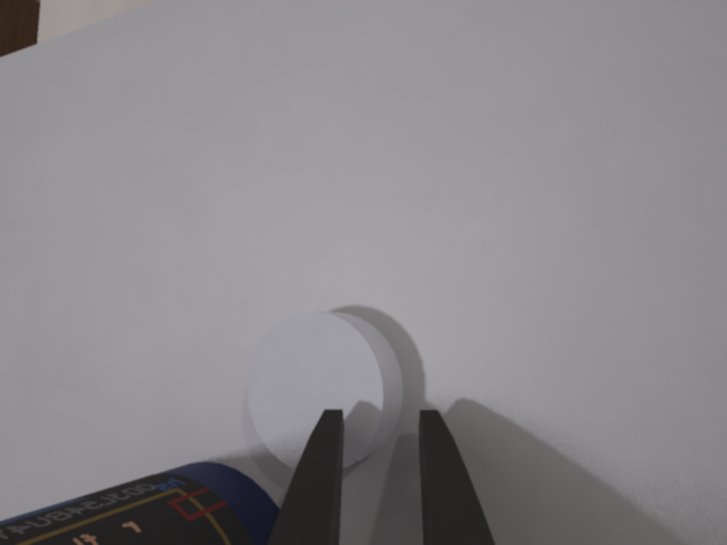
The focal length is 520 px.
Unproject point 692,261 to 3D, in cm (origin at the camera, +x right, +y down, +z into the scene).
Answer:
(6.8, -0.2, 10.8)

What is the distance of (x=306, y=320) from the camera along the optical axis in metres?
0.134

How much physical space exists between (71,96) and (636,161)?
207mm

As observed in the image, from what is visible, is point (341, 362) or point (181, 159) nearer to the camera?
point (341, 362)

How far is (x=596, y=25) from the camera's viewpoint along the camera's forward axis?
121mm

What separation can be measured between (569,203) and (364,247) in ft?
0.175

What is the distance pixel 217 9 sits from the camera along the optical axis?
0.177 meters

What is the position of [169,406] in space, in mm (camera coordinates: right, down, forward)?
(-63, 43, 169)

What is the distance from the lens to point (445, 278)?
0.131 meters

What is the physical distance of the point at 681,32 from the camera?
0.370 feet

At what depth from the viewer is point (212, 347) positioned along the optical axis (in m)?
0.163

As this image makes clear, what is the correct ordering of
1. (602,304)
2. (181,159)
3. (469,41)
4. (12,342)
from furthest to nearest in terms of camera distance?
(12,342) > (181,159) > (469,41) > (602,304)

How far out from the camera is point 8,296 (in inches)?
8.47

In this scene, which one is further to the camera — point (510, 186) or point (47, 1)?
point (47, 1)

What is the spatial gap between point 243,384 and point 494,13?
0.123 metres

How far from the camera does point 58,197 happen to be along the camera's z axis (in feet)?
0.678

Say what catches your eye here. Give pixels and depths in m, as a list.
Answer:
- cap (323, 377): 0.130 m

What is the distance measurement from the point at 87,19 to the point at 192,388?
157 mm
